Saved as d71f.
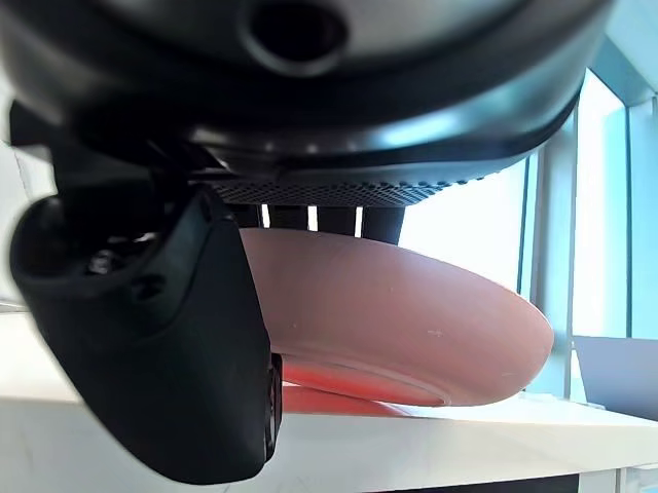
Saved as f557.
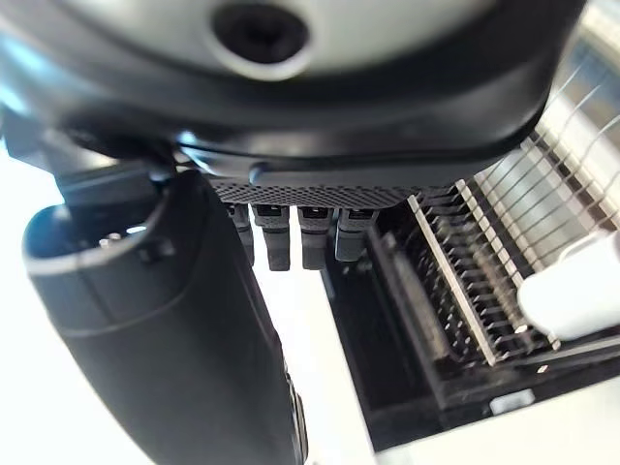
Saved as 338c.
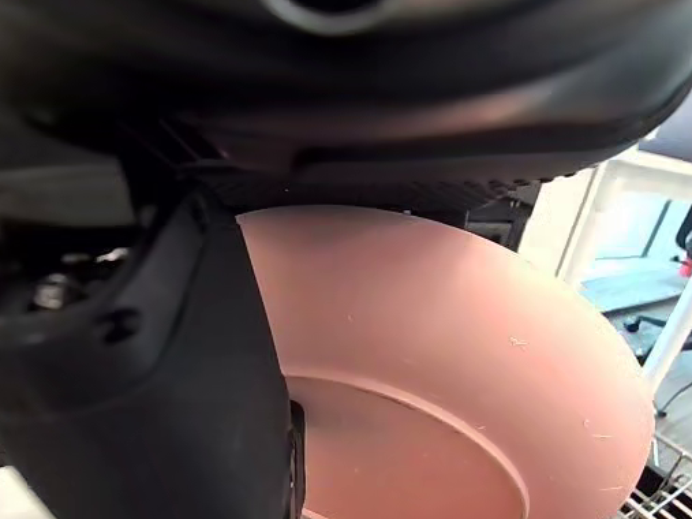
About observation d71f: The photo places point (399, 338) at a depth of 10 cm.
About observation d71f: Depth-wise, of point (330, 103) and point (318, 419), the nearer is point (330, 103).
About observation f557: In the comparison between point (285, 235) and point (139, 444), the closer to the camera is point (139, 444).
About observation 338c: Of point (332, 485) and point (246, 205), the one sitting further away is point (332, 485).
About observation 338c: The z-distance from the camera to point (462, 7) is 4 cm.
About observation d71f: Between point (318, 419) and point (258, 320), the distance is 7 cm.
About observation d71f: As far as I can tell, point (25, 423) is 11 cm from the camera.
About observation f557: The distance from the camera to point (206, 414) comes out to 6 cm.
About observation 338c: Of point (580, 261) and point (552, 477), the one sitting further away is point (580, 261).
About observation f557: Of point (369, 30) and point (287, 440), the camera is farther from point (287, 440).
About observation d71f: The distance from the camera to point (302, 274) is 9 cm.
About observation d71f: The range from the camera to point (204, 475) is 7 cm.
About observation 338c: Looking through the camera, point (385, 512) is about 16 cm away.
